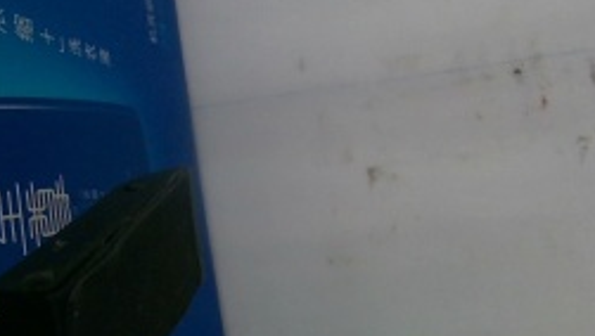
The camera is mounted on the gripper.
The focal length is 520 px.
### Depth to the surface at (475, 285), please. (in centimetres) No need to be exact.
Approximately 21 centimetres

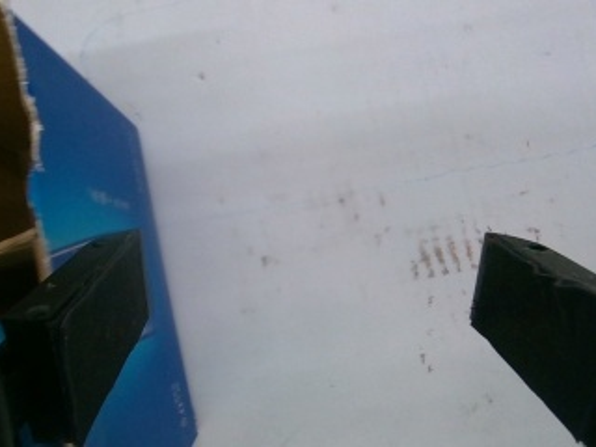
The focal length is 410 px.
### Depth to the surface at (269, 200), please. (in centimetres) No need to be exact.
Approximately 32 centimetres

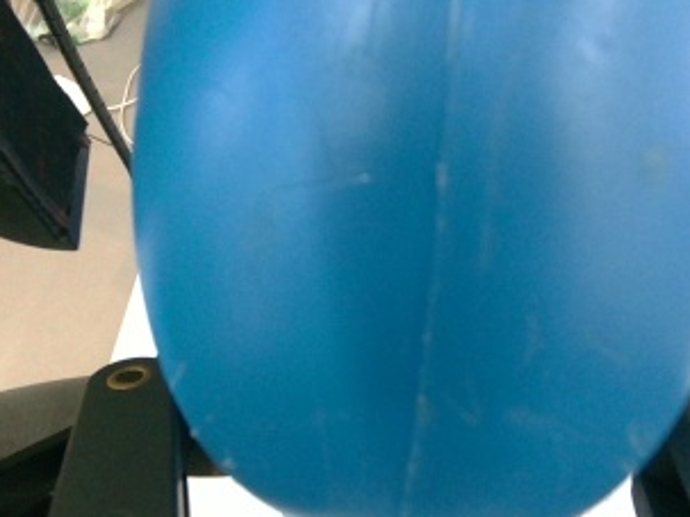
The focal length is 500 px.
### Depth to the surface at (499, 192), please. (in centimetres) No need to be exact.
Approximately 4 centimetres

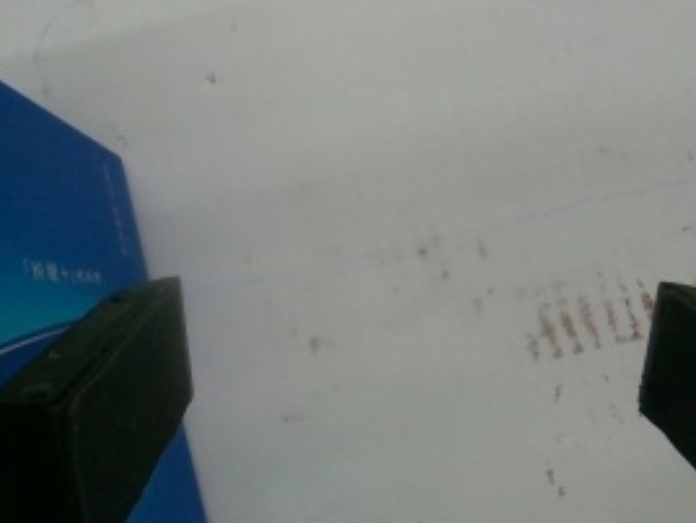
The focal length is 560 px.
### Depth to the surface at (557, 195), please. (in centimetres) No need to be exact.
Approximately 30 centimetres

